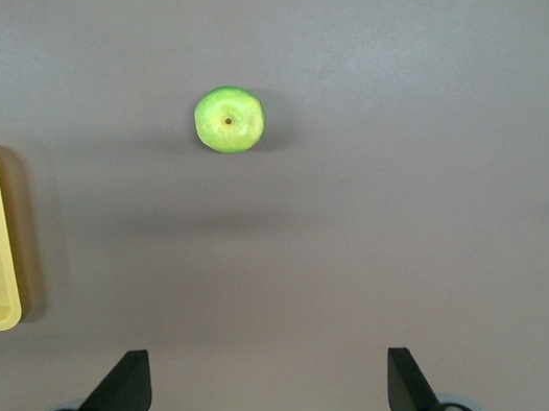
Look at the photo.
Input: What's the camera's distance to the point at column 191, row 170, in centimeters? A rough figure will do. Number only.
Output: 54
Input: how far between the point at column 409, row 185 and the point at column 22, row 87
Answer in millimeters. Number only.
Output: 514
